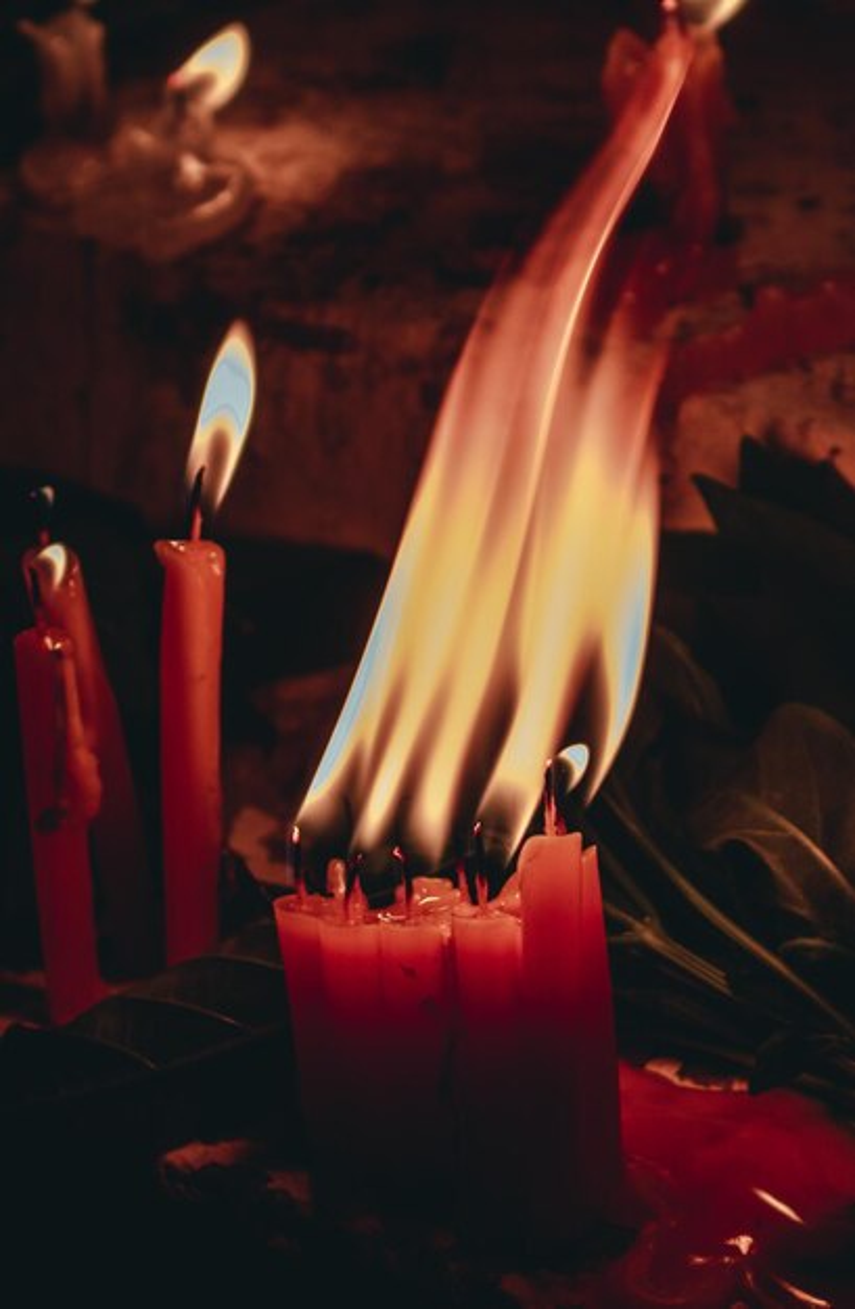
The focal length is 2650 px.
How do the tall orange flame at (515, 540) and the red candle at (199, 663) compare in size? Which is bigger? -> the tall orange flame
Could you tell me the width of the tall orange flame at (515, 540)? Roughly is fine. -> 2 inches
wondering how long the blurred flame in background at (216, 67) is
Roughly is fine. -> 1 inch
How far away from the viewer does the tall orange flame at (515, 540) sit? Roughly is fine. -> 21 inches
Tell me: the blurred flame in background at (216, 67) or the red candle at (199, 663), which is nearer the camera? -> the red candle
